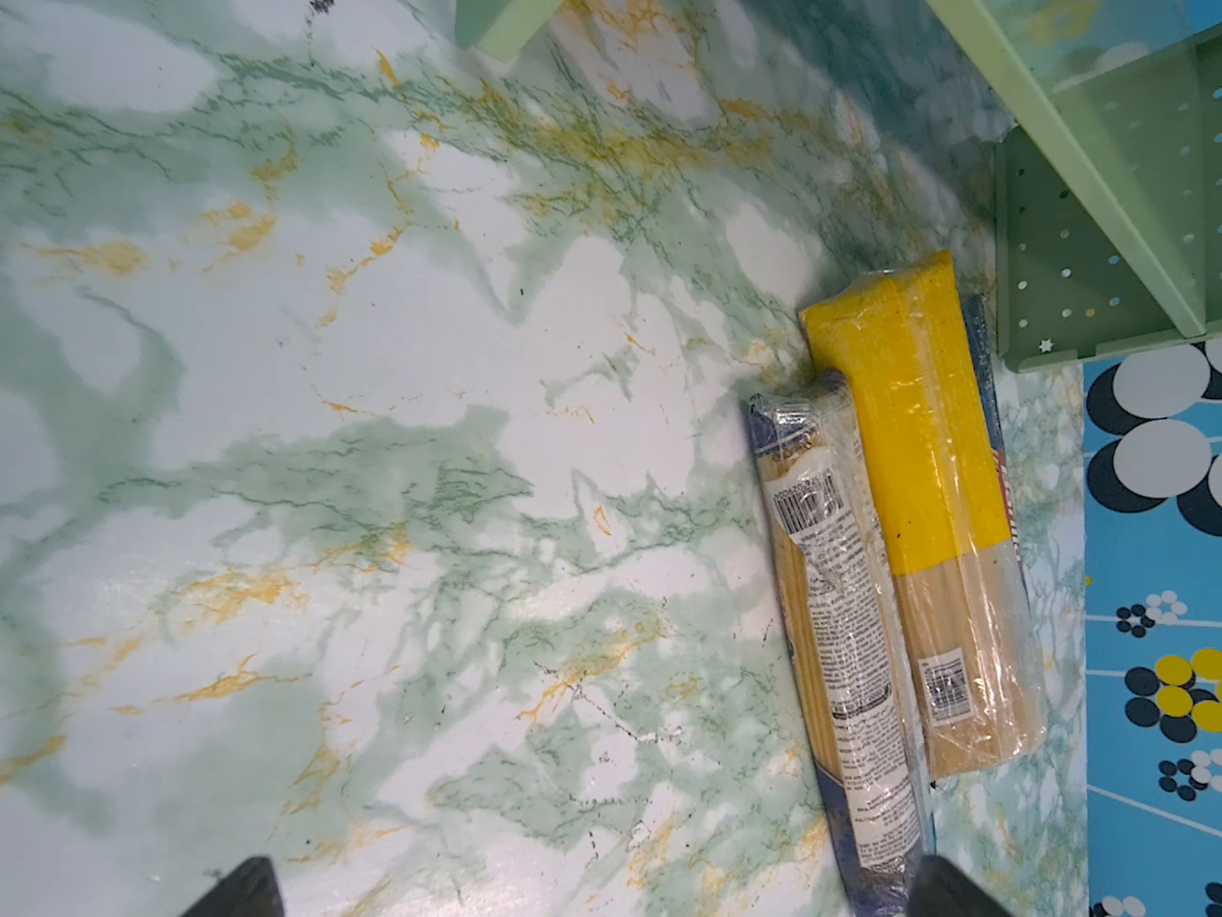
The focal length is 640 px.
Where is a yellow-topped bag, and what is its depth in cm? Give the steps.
Location: (886, 332)
Opposite edges: (872, 274), (1010, 757)
Apparent size = √((1010 − 872)² + (757 − 274)²) = 502 px
Physical size ≈ 25.8 cm
Depth = focal length × physical size ÷ apparent size = 640 × 25.8 ÷ 502 = 32.9 cm
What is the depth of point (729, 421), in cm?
30.6
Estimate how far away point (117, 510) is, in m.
0.155
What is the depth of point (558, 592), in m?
0.239
